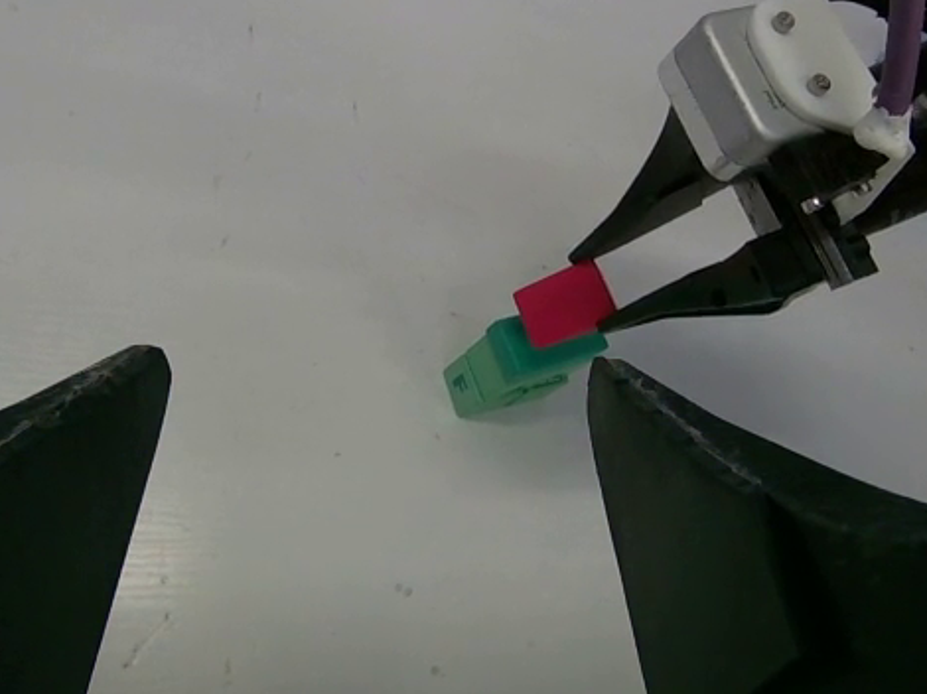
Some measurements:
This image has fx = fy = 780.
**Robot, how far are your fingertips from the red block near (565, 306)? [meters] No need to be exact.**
About 0.22 meters.

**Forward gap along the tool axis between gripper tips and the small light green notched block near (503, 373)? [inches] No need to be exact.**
About 5 inches.

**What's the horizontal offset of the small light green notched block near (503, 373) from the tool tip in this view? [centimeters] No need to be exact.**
6 centimeters to the right.

